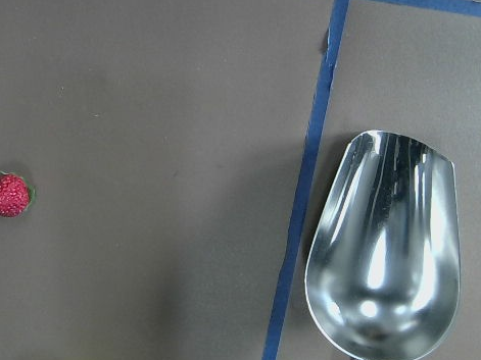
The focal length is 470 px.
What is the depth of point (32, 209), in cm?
35.9
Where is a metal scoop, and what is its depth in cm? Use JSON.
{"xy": [384, 259], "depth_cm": 31.5}
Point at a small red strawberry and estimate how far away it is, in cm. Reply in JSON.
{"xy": [9, 197], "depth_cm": 33.6}
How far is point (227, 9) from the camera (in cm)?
33.3
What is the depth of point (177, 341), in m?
0.358
